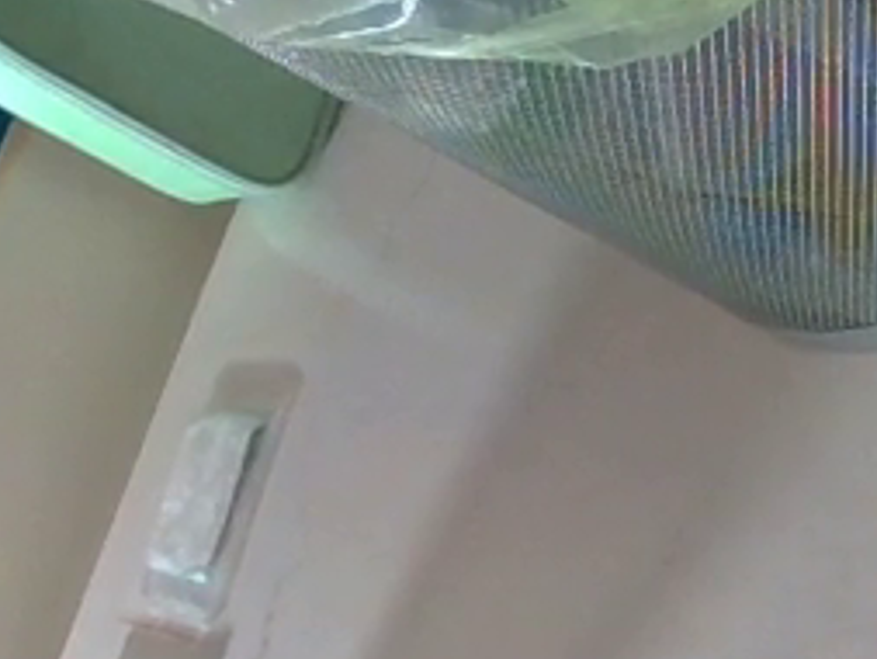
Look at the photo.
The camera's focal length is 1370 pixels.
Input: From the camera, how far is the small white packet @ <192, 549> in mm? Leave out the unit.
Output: 695
